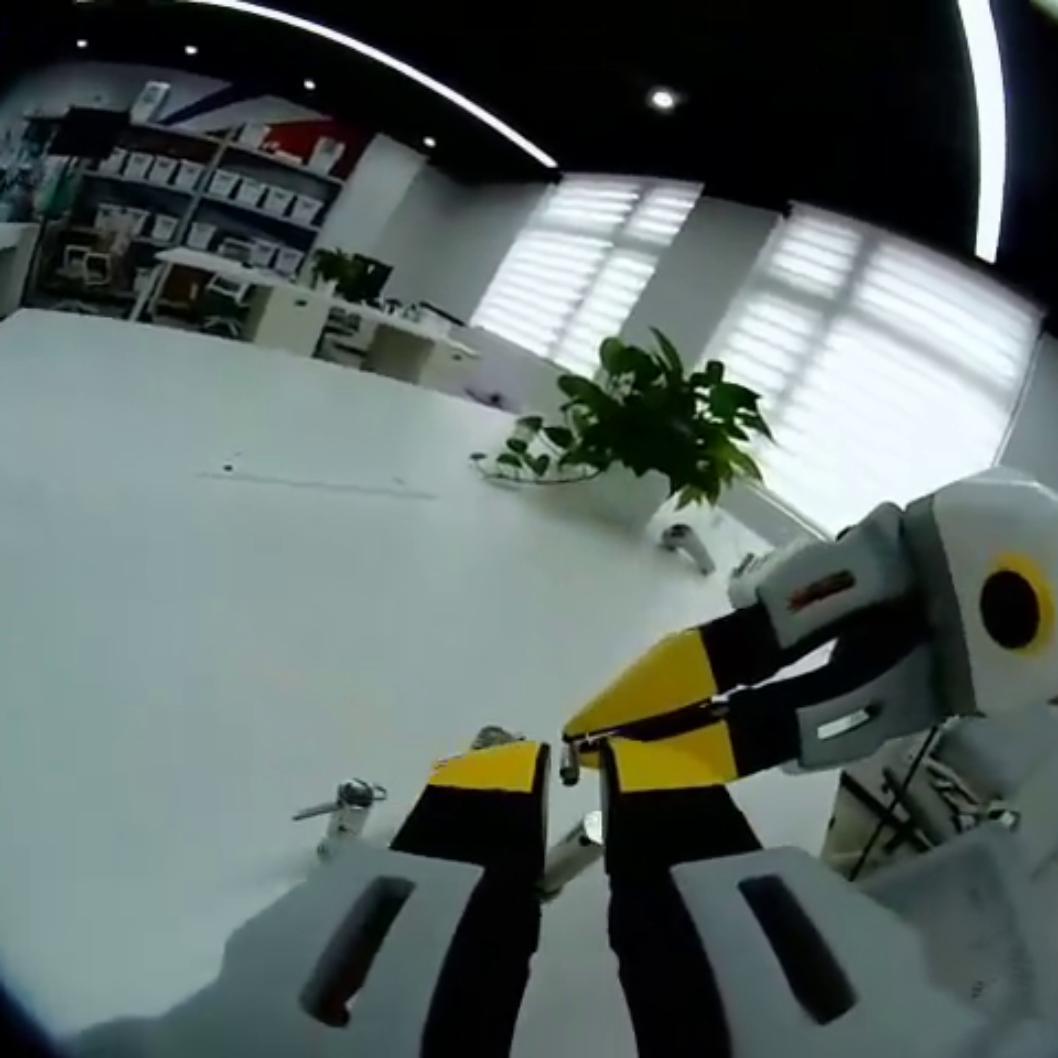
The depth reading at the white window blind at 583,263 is 326.8 cm.
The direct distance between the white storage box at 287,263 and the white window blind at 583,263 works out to 307.7 cm.
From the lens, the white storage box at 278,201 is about 305.1 cm away.
